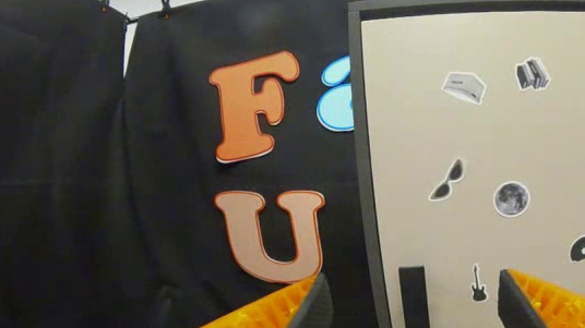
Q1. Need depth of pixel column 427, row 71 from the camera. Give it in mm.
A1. about 378 millimeters

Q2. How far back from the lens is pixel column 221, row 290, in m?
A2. about 0.942 meters

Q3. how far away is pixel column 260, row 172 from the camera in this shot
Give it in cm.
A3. about 92.3 centimeters

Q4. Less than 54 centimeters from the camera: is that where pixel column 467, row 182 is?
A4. yep

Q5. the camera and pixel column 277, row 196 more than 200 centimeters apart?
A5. nope

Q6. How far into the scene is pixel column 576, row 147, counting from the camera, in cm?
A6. about 31.8 centimeters

